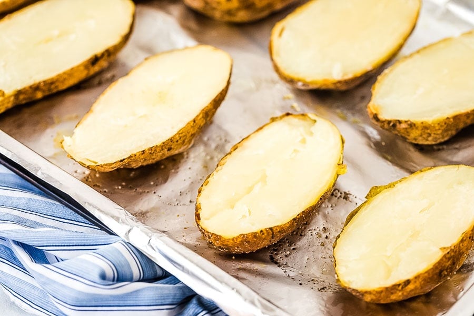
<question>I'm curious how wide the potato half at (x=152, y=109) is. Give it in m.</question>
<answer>0.053 m</answer>
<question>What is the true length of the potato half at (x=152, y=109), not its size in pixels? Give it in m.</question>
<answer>0.103 m</answer>
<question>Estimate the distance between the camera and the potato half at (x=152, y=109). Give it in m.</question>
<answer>0.471 m</answer>
